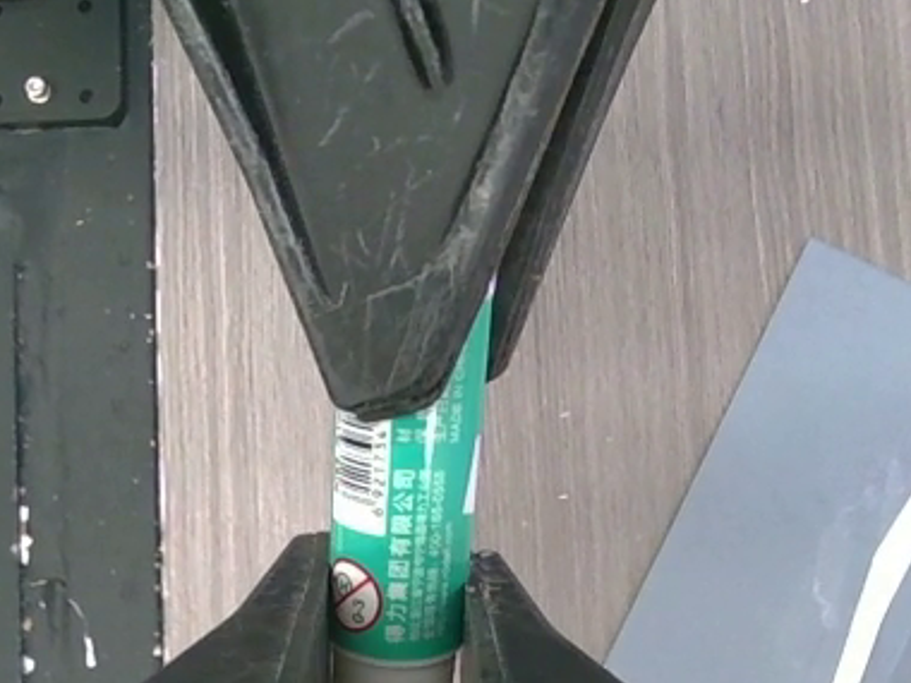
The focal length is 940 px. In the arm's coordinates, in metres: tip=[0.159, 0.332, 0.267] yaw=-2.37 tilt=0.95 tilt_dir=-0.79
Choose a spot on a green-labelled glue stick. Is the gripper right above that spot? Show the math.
Green-labelled glue stick: pixel (403, 470)
Where the gripper would land: (398, 569)
Offset right in the image ≈ 0.002 m
Offset up in the image ≈ 0.013 m
Image right, in the arm's axes = (cos(yaw), sin(yaw)) = (cos(-2.37), sin(-2.37)) = (-0.717, -0.697)
Image up, in the arm's axes = (-sin(yaw), cos(yaw)) = (0.697, -0.717)
Move = offset right × image right + offset up × image up = 0.002 × (-0.717, -0.697) + 0.013 × (0.697, -0.717) = (0.008, -0.011) m
New position = tip + move = (0.159, 0.332) + (0.008, -0.011) = (0.167, 0.321) m
Length of the move = √(0.008² + (-0.011)²) = 0.014 m
Lined up (within 0.02 m)? 0.014 < 0.02, so yes
